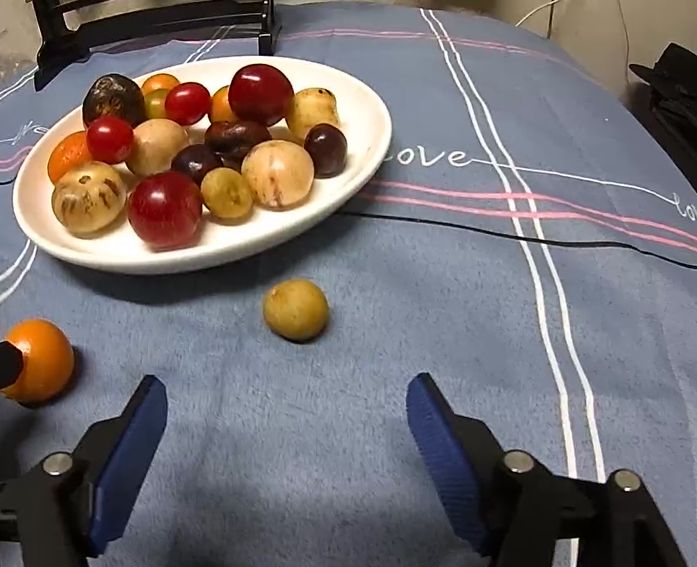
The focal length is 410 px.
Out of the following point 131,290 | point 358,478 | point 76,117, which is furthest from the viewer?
point 76,117

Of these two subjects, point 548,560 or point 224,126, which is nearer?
point 548,560

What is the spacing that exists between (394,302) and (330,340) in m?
0.035

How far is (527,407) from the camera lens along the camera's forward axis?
0.155 meters

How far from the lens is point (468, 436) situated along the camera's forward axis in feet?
0.300

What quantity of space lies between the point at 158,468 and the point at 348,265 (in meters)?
0.127

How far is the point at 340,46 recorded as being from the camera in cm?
41.5

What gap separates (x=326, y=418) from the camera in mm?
151

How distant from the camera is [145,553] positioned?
10.8cm

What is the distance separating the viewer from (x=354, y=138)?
0.260 meters

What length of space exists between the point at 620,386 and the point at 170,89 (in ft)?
1.110

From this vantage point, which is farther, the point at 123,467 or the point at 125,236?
the point at 125,236

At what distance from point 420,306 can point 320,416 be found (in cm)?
6.9

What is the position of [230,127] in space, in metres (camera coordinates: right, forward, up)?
(-0.067, 0.219, 0.091)

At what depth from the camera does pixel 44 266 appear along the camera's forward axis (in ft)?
0.630

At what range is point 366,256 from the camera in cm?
20.5

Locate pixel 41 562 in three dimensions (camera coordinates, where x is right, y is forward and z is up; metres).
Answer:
(-0.047, 0.040, -0.046)

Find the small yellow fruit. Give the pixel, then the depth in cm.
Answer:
(297, 309), 16.3 cm
